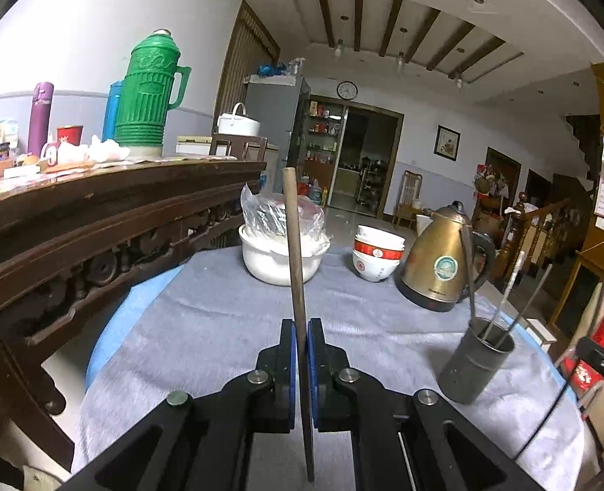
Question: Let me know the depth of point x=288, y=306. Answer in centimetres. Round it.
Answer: 42

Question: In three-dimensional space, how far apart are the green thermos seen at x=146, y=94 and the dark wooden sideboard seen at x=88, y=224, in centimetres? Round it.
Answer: 33

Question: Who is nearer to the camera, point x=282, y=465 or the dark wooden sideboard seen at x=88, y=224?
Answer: point x=282, y=465

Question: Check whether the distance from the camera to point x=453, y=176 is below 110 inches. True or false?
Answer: false

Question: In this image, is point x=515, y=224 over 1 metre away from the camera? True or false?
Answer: true

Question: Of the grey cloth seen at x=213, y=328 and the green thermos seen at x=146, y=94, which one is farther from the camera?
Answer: green thermos

